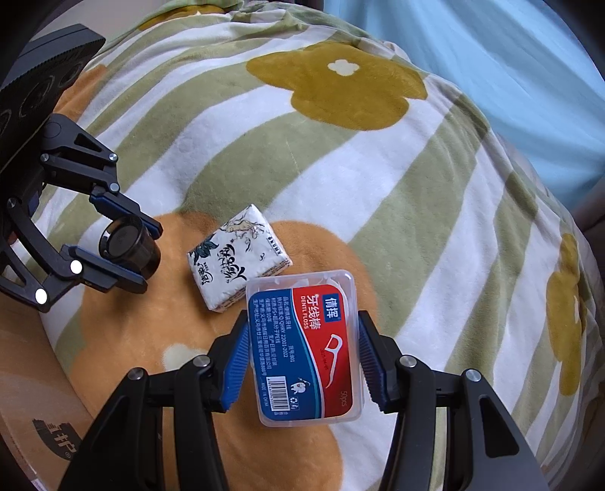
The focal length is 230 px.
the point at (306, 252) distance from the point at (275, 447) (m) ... 0.135
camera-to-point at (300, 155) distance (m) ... 0.179
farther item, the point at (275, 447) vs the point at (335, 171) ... point at (335, 171)
